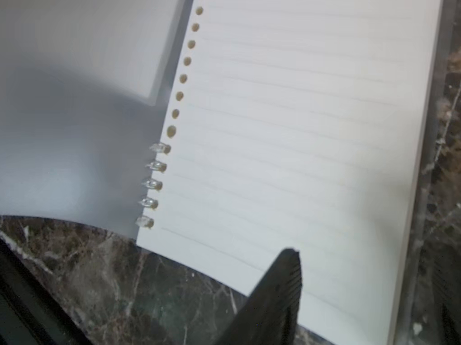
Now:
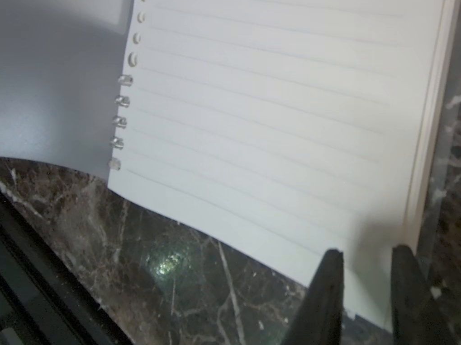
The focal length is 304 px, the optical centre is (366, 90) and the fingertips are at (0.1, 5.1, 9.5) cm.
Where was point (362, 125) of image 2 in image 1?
[359, 189]
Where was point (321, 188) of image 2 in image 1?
[324, 242]
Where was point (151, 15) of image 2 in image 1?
[189, 94]
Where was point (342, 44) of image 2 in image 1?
[341, 122]
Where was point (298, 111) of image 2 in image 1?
[305, 175]
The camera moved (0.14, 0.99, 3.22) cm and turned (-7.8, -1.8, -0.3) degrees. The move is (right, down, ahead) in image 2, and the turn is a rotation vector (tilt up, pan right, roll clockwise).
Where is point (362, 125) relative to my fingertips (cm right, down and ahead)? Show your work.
Same point in image 1: (359, 189)
Lens distortion: small, but non-square pixels can throw off triangulation
Depth by eye ≈ 10.5 cm
Right of the camera = (x - centre x) * depth / focal length = (362 - 366) * 10.5 / 304 = -0.1 cm
Down from the camera = (y - centre y) * depth / focal length = (125 - 90) * 10.5 / 304 = 1.2 cm
From the fingertips = (right, down, depth) - fingertips = (-0.1, 1.2, 10.5) - (0.1, 5.1, 9.5) = (-0.2, -3.9, 1.0) cm
Between the fingers? no
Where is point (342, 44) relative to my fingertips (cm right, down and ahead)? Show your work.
Same point in image 1: (341, 122)
Lens distortion: small, but non-square pixels can throw off triangulation
Depth by eye ≈ 10.8 cm
Right of the camera = (x - centre x) * depth / focal length = (342 - 366) * 10.8 / 304 = -0.9 cm
Down from the camera = (y - centre y) * depth / focal length = (44 - 90) * 10.8 / 304 = -1.6 cm
From the fingertips = (right, down, depth) - fingertips = (-0.9, -1.6, 10.8) - (0.1, 5.1, 9.5) = (-1.0, -6.7, 1.3) cm
Between the fingers? no
